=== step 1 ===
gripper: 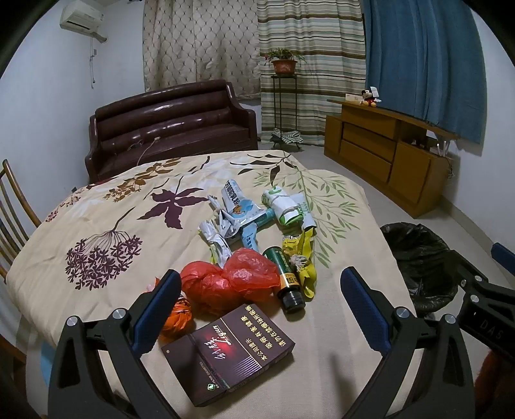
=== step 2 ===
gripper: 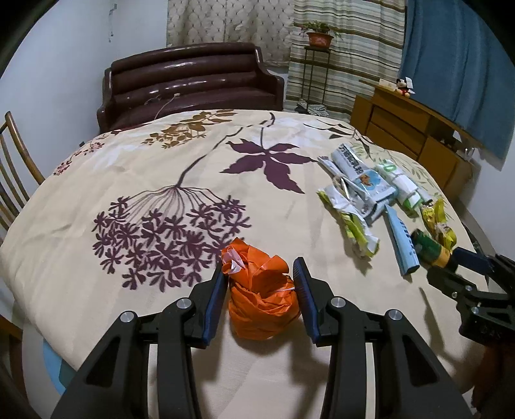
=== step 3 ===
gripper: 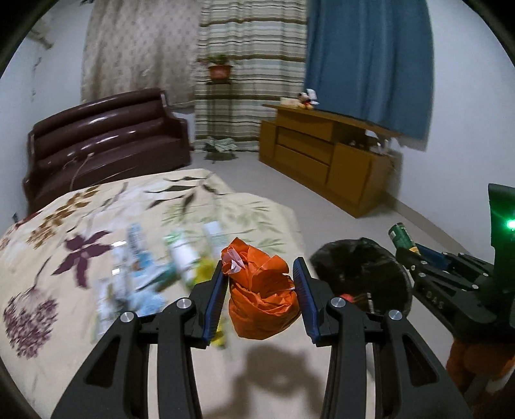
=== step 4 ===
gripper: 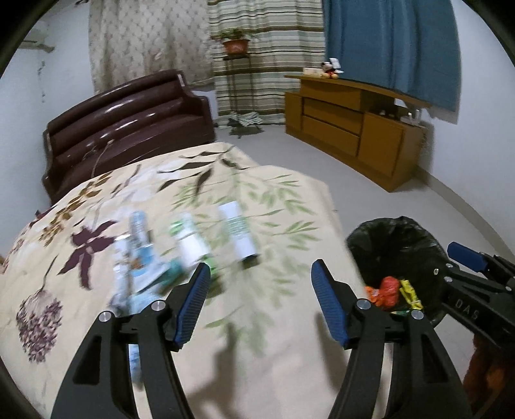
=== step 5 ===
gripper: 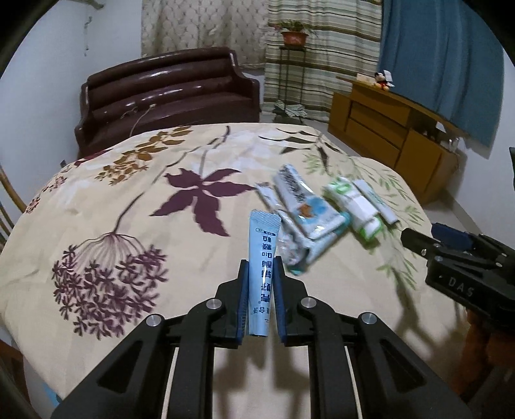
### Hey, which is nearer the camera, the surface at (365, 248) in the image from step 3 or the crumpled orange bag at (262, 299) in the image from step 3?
crumpled orange bag at (262, 299) in the image from step 3

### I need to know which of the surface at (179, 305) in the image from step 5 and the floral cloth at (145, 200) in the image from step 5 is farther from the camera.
floral cloth at (145, 200) in the image from step 5

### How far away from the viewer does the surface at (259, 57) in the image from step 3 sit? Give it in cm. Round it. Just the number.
182

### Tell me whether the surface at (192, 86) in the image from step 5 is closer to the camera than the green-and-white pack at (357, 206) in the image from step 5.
no

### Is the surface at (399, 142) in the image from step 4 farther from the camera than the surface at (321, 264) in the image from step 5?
yes

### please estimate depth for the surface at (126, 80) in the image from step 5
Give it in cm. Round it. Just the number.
138

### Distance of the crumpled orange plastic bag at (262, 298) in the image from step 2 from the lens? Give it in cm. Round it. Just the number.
10

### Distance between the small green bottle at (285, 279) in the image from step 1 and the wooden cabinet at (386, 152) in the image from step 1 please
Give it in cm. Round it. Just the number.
159

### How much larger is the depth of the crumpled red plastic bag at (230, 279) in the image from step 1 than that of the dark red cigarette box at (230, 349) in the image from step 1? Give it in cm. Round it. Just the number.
4

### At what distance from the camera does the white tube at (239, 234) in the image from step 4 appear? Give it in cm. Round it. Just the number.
20

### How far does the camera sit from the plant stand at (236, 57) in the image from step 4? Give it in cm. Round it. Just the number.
161

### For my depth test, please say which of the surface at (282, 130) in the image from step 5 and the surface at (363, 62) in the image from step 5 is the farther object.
surface at (363, 62) in the image from step 5

